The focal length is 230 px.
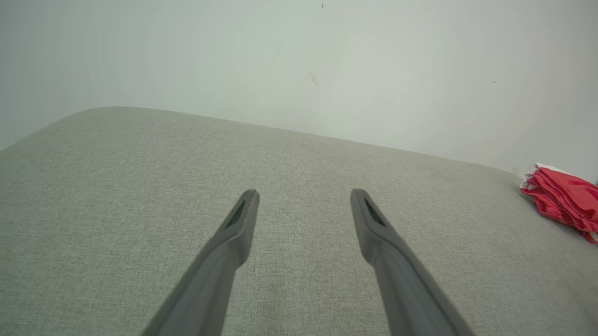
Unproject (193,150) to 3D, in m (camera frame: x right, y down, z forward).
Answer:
(-0.141, -0.015, 0.312)

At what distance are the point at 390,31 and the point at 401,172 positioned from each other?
1.339 feet

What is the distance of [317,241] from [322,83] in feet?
1.650

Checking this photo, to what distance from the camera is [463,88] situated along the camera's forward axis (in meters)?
0.673

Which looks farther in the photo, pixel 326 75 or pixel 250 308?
pixel 326 75

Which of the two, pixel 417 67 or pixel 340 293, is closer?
pixel 340 293

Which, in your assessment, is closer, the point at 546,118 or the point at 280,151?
the point at 280,151

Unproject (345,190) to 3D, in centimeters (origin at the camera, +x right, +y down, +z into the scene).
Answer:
(6.1, 3.8, 29.6)

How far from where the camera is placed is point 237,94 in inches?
24.53

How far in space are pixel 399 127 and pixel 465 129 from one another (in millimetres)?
233

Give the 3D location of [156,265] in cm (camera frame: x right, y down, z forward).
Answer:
(-10.7, 8.0, 17.3)

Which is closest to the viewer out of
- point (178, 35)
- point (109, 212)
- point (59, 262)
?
point (59, 262)

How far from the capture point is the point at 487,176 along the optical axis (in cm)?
49.3

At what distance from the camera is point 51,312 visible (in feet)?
0.443

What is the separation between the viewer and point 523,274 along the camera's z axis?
25.1cm

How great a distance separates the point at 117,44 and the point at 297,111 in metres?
0.475

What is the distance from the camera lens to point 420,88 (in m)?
0.662

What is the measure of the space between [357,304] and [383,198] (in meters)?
0.151

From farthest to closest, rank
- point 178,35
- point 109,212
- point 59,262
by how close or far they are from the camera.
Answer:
point 178,35
point 109,212
point 59,262

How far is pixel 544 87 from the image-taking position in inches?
27.18

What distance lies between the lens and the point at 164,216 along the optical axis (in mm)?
209

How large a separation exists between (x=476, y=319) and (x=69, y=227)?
1.177 ft

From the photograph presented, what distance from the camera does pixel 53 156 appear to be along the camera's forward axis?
0.259 m
